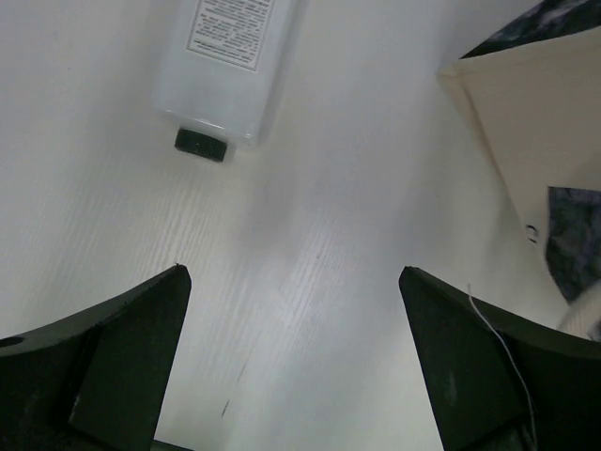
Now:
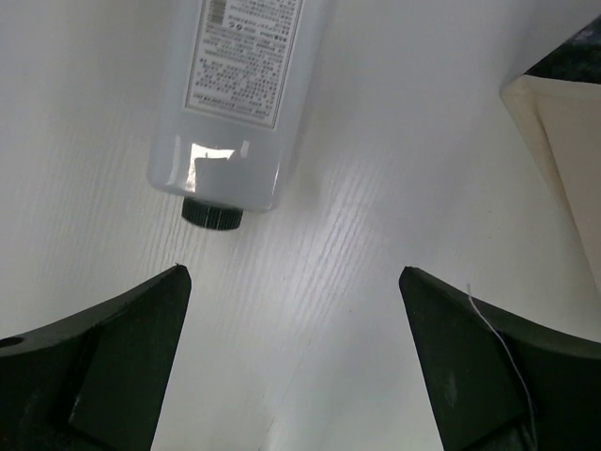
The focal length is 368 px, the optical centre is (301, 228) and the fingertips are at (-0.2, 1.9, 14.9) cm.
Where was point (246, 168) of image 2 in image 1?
[233, 99]
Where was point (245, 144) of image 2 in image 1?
[233, 80]
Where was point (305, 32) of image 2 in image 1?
[282, 2]
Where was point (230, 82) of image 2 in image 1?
[223, 33]
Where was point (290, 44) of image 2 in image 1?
[271, 9]
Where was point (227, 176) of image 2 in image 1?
[218, 102]
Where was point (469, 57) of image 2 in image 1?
[410, 48]
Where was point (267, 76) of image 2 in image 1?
[252, 31]
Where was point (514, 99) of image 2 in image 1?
[447, 79]
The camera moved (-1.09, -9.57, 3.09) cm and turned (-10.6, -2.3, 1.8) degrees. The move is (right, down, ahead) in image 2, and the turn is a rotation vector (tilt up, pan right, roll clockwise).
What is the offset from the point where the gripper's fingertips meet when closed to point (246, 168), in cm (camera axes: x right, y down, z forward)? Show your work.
Match in image 1: (233, 99)
Lens distortion: small
With the camera's turn undone = (233, 99) rotated by (10.6, 2.3, -1.8) degrees = (237, 20)
Shift in y = 20 - 168 = -148 px
Pixels from centre = 20 - 228 = -208 px
Depth = (focal length * move down - pixels from centre * move ahead) / shift = (368 * (-9.57) - (-208) * 3.09) / (-148) = (-3521.76 - (-642.72)) / (-148) = -2879.04 / (-148) = 19.5 cm
Right of the camera = (x - centre x) * depth / focal length = (246 - 301) * 19.5 / 368 = -2.9 cm
Down from the camera = (y - centre y) * depth / focal length = (168 - 228) * 19.5 / 368 = -3.2 cm
Offset = (right, down, depth) - fingertips = (-2.9, -3.2, 19.5) - (-0.2, 1.9, 14.9) = (-2.7, -5.1, 4.6) cm
Between the fingers? no
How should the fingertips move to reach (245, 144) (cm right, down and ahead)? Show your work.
Match in image 1: (233, 80)
Lens distortion: small
With the camera's turn undone = (233, 80) rotated by (10.6, 2.3, -1.8) degrees = (236, -3)
Shift in y = -3 - 144 = -147 px
Pixels from centre = -3 - 228 = -231 px
Depth = (focal length * move down - pixels from centre * move ahead) / shift = (368 * (-9.57) - (-231) * 3.09) / (-147) = (-3521.76 - (-713.79)) / (-147) = -2807.97 / (-147) = 19.1 cm
Right of the camera = (x - centre x) * depth / focal length = (245 - 301) * 19.1 / 368 = -2.9 cm
Down from the camera = (y - centre y) * depth / focal length = (144 - 228) * 19.1 / 368 = -4.4 cm
Offset = (right, down, depth) - fingertips = (-2.9, -4.4, 19.1) - (-0.2, 1.9, 14.9) = (-2.7, -6.3, 4.2) cm
Between the fingers? no
